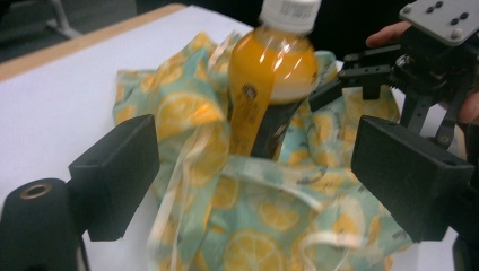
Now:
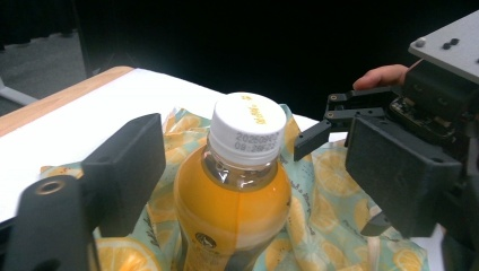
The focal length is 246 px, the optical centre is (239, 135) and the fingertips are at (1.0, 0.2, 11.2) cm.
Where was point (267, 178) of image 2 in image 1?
[301, 49]
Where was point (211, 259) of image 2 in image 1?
[250, 114]
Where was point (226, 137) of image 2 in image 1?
[275, 3]
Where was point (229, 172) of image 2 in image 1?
[274, 37]
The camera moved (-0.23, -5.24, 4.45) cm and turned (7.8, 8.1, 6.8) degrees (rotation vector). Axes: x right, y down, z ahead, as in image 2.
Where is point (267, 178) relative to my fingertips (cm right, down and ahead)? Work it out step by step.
In image 1: (301, 49)
Lens distortion: small
Without the rotation = (301, 49) rotated by (-7.8, -8.1, -6.8) degrees = (255, 82)
Disparity in y = 82 − 178 = -96 px
Pixels from centre = 82 − 135 = -53 px
Depth = (focal length × move down − pixels from centre × move ahead) / disparity = (246 × (-5.24) − (-53) × 4.45) / (-96) = (-1289.04 − (-235.85)) / (-96) = -1053.19 / (-96) = 11.0 cm
Right of the camera = (x − centre x) × depth / focal length = (267 − 239) × 11.0 / 246 = 1.3 cm
Down from the camera = (y − centre y) × depth / focal length = (178 − 135) × 11.0 / 246 = 1.9 cm
Offset = (right, down, depth) − fingertips = (1.3, 1.9, 11.0) − (1.0, 0.2, 11.2) = (0.3, 1.7, -0.2) cm
Is that point where the fingertips would close? maybe
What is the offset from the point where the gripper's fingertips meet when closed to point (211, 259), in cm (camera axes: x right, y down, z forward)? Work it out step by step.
In image 1: (250, 114)
Lens distortion: small
Without the rotation = (250, 114) rotated by (-7.8, -8.1, -6.8) degrees = (215, 148)
Disparity in y = 148 − 259 = -111 px
Pixels from centre = 148 − 135 = 13 px
Depth = (focal length × move down − pixels from centre × move ahead) / disparity = (246 × (-5.24) − 13 × 4.45) / (-111) = (-1289.04 − 57.85) / (-111) = -1346.89 / (-111) = 12.1 cm
Right of the camera = (x − centre x) × depth / focal length = (211 − 239) × 12.1 / 246 = -1.4 cm
Down from the camera = (y − centre y) × depth / focal length = (259 − 135) × 12.1 / 246 = 6.1 cm
Offset = (right, down, depth) − fingertips = (-1.4, 6.1, 12.1) − (1.0, 0.2, 11.2) = (-2.4, 5.9, 0.9) cm
Is that point where the fingertips would close? no
